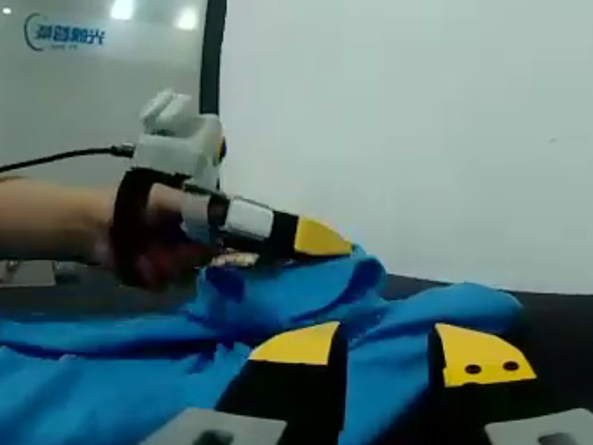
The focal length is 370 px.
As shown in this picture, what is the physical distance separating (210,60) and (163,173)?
0.81 metres

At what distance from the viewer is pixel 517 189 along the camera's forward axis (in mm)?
328

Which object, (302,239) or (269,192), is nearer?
(302,239)

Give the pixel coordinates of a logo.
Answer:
(63,35)

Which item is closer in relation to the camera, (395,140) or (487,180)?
(487,180)

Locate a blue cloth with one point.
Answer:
(28,402)

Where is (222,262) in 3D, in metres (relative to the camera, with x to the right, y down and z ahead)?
(-0.120, 0.066, 0.580)

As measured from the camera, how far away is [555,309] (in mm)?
255

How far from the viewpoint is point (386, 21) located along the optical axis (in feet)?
1.45

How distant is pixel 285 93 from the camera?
671 millimetres

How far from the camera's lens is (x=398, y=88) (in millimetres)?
443

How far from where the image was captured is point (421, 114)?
419mm

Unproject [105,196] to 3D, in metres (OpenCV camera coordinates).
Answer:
(-0.149, -0.013, 0.256)

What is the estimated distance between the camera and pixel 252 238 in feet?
0.85

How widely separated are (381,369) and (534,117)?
28.5 cm

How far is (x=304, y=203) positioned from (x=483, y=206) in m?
0.35

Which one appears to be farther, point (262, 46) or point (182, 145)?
point (262, 46)

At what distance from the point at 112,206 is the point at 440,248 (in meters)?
0.36

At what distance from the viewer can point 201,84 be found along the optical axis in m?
0.96
